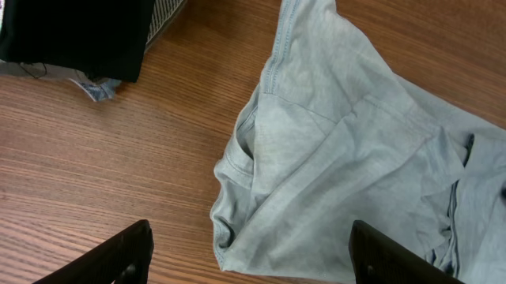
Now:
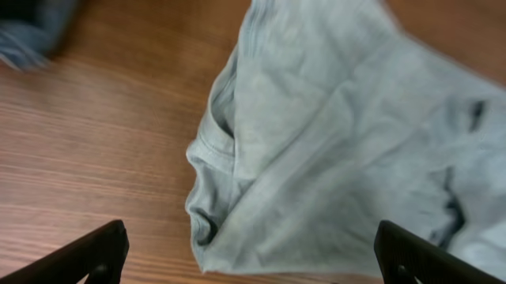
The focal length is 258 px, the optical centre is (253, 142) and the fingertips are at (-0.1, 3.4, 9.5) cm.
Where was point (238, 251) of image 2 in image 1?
[252, 254]
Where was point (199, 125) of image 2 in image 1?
[226, 147]
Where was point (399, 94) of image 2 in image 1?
[395, 126]
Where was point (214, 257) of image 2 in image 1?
[232, 258]
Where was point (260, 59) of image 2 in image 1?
[277, 95]
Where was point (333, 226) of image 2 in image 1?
[336, 239]
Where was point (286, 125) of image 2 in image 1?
[297, 149]
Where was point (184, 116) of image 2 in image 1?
[214, 139]
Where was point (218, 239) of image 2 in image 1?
[236, 243]
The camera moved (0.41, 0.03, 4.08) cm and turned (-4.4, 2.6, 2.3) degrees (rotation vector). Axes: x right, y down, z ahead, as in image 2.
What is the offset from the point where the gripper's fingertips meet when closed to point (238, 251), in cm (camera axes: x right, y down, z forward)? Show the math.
Match in image 1: (252, 254)
Lens distortion: small
With the camera's turn undone = (252, 254) rotated by (4.4, -2.6, -2.3) degrees = (244, 231)
Parallax in y = 231 - 251 = -20 px
Pixels from centre = 231 - 142 = 89 px
Depth = (focal length * move down - pixels from centre * move ahead) / parallax = (258 * 0.03 - 89 * 4.08) / (-20) = (7.74 - 363.12) / (-20) = -355.38 / (-20) = 17.8 cm
Right of the camera = (x - centre x) * depth / focal length = (238 - 253) * 17.8 / 258 = -1.0 cm
Down from the camera = (y - centre y) * depth / focal length = (251 - 142) * 17.8 / 258 = 7.5 cm
Offset = (right, down, depth) - fingertips = (-1.0, 7.5, 17.8) - (-0.1, 3.4, 9.5) = (-0.9, 4.1, 8.3) cm
Between the fingers? no
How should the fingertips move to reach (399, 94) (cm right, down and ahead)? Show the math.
Match in image 1: (395, 126)
Lens distortion: small
With the camera's turn undone = (395, 126) rotated by (4.4, -2.6, -2.3) degrees = (380, 101)
Parallax in x = 380 - 399 = -19 px
Pixels from centre = 380 - 253 = 127 px
Depth = (focal length * move right - pixels from centre * move ahead) / parallax = (258 * 0.41 - 127 * 4.08) / (-19) = (105.78 - 518.16) / (-19) = -412.38 / (-19) = 21.7 cm
Right of the camera ≈ 12.5 cm
Down from the camera ≈ -4.2 cm
Offset = (right, down, depth) - fingertips = (12.5, -4.2, 21.7) - (-0.1, 3.4, 9.5) = (12.6, -7.6, 12.2) cm
Between the fingers? no
